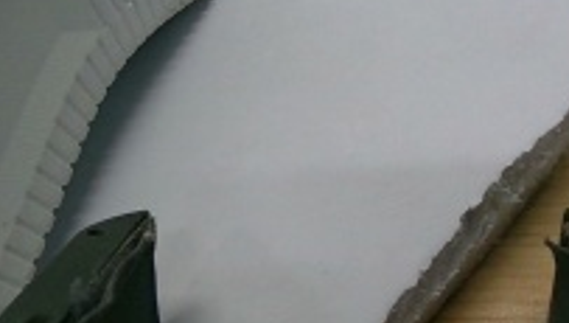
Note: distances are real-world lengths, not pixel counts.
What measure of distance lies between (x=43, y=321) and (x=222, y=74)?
0.100 meters

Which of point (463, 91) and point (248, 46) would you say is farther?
point (248, 46)

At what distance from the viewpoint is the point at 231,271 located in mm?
114

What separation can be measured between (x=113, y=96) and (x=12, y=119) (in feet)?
0.174

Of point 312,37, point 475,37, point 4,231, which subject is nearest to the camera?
point 4,231

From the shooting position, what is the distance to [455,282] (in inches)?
4.40

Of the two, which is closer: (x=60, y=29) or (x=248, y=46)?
(x=60, y=29)

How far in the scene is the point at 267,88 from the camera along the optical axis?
147 millimetres

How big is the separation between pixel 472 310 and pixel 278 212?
0.041 meters

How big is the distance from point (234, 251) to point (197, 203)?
0.056ft

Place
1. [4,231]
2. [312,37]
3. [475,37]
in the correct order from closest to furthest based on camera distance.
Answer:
[4,231] → [475,37] → [312,37]

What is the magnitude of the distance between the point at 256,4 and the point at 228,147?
0.055m

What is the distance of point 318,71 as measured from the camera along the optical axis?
14.6cm

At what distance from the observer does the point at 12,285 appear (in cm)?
11.1

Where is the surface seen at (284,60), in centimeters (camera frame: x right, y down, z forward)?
(0.0, -2.4, 15.3)

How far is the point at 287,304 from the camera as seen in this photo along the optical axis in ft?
0.343

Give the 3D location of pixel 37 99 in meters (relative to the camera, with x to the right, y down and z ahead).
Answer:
(-0.048, -0.012, 0.121)

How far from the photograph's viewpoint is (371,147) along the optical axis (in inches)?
4.84

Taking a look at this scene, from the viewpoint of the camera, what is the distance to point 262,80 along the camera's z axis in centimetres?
15.0

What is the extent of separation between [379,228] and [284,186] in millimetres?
24

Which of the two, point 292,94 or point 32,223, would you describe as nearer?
point 32,223

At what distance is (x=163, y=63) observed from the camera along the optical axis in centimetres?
17.0

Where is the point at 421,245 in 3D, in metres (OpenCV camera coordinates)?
(0.024, 0.014, 0.103)
